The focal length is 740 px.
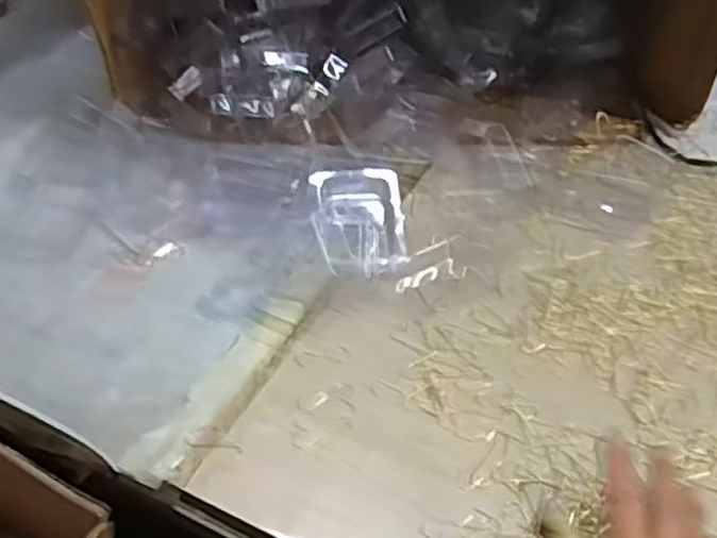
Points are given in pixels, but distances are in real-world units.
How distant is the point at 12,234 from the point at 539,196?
0.471 meters

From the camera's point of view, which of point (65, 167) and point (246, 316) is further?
point (65, 167)

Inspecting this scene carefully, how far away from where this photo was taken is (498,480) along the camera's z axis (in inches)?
18.36

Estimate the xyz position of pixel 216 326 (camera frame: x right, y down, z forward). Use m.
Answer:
(-0.108, 0.044, 0.563)

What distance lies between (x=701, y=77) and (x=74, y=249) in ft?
1.976

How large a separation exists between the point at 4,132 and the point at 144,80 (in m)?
0.161

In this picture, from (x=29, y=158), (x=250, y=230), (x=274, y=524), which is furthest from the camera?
(x=29, y=158)

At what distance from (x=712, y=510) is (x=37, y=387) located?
449mm

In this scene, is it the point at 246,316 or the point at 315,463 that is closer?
the point at 315,463

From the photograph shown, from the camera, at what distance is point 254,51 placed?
2.318 feet

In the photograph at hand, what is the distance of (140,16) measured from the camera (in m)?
0.710

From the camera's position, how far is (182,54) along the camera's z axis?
760 mm

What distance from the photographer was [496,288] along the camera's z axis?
1.955 feet

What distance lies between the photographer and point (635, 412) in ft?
1.656

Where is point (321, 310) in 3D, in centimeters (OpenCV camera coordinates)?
(-2.9, 3.3, 57.7)

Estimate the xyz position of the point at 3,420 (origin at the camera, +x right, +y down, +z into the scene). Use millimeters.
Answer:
(-255, 109, 529)

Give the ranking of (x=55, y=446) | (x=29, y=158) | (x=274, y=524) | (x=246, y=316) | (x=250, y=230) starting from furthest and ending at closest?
1. (x=29, y=158)
2. (x=250, y=230)
3. (x=246, y=316)
4. (x=55, y=446)
5. (x=274, y=524)

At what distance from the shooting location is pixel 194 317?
0.568 metres

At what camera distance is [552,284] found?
60.2 centimetres

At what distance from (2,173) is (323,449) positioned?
443 mm

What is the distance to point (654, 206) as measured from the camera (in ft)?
2.194

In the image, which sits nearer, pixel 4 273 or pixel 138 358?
pixel 138 358

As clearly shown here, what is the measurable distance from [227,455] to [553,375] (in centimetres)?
23.5
